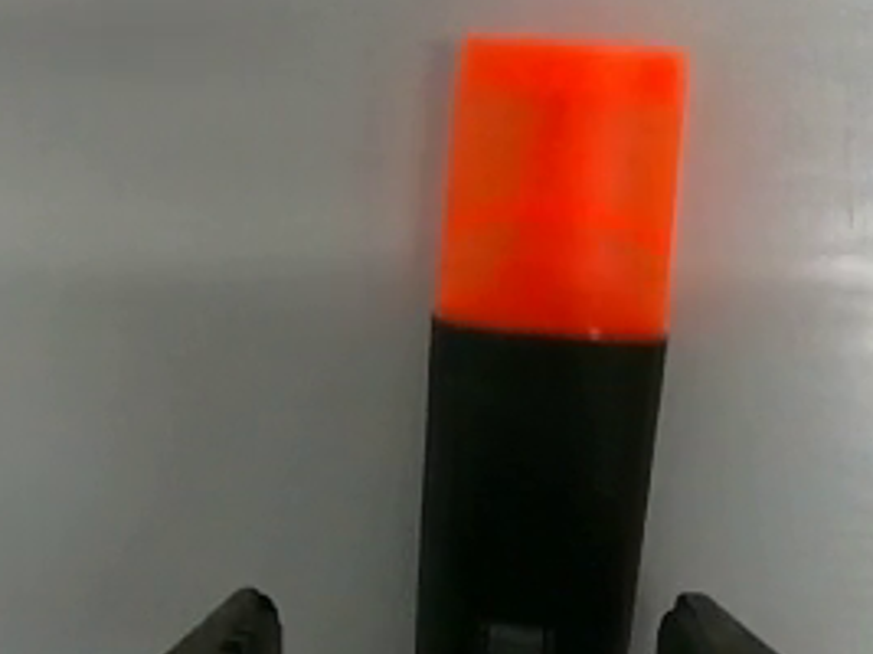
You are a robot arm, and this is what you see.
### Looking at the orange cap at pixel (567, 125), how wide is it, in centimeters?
2.5cm

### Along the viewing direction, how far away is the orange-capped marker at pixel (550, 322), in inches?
5.5in

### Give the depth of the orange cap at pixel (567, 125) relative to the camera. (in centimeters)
13.8cm

